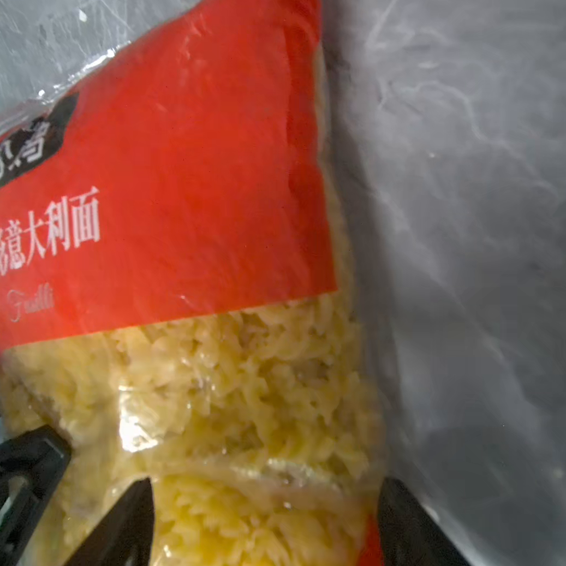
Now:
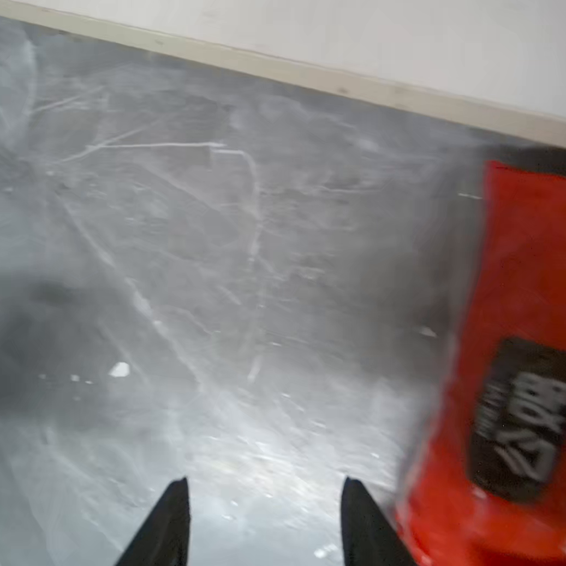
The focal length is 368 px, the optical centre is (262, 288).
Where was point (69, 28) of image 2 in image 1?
out of view
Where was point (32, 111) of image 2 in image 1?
out of view
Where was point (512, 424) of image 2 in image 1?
out of view
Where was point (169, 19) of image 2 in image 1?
out of view
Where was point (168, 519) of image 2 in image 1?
on the gripper
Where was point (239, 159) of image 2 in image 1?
out of view
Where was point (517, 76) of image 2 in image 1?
out of view
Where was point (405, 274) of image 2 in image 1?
out of view
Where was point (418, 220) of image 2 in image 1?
out of view
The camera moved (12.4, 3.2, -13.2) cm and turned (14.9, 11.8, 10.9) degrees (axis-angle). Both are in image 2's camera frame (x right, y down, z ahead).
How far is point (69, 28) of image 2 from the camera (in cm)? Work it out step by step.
Same point in image 1: out of view, so can't triangulate
Estimated depth ~ 17.8 cm
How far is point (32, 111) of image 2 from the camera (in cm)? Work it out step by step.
Same point in image 1: out of view, so can't triangulate
Estimated depth ~ 26.1 cm
